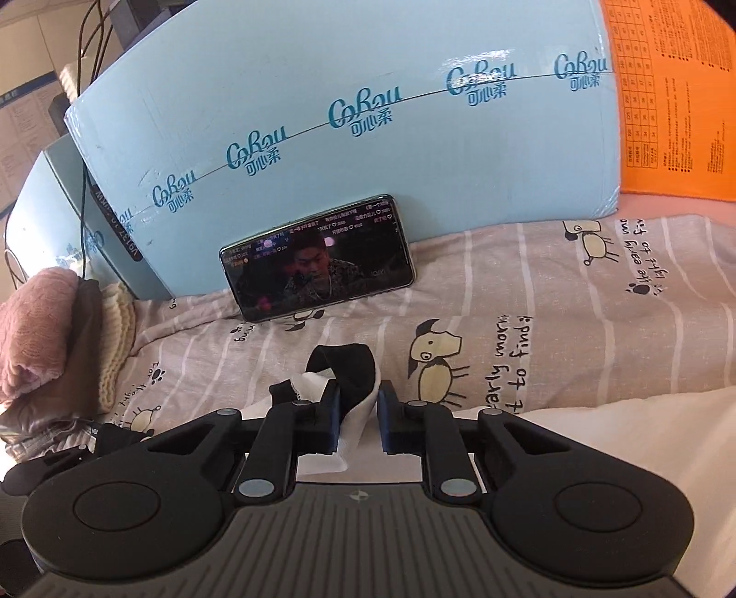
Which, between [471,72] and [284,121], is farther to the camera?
[284,121]

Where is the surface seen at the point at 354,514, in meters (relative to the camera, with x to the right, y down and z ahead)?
(0.000, 0.036, 0.051)

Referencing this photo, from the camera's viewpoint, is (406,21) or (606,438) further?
(406,21)

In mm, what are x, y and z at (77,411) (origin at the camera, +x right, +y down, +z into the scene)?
(-273, 103, 241)

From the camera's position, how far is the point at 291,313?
0.298 meters

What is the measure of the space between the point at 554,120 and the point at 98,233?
1.570ft

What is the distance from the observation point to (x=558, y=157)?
22.2 cm

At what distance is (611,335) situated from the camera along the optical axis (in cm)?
14.2

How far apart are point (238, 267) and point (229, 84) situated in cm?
15.8

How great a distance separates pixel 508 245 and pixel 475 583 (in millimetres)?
254

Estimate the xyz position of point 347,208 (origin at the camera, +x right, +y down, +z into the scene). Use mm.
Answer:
(-7, -77, 261)

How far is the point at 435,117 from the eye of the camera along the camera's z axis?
0.702 feet

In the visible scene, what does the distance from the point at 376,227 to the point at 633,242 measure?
8.67 inches

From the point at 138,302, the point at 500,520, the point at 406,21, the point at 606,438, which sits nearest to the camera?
the point at 500,520

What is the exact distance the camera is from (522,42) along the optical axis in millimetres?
167

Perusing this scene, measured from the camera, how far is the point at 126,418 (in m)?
0.255

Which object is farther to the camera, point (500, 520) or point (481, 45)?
point (481, 45)

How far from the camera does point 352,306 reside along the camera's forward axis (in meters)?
0.278

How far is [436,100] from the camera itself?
206 mm

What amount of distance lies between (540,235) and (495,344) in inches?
4.87

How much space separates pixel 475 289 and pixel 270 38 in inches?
9.37

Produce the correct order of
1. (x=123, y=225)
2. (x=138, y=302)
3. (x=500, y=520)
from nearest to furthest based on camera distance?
(x=500, y=520) < (x=123, y=225) < (x=138, y=302)

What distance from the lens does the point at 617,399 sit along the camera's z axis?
0.434 feet
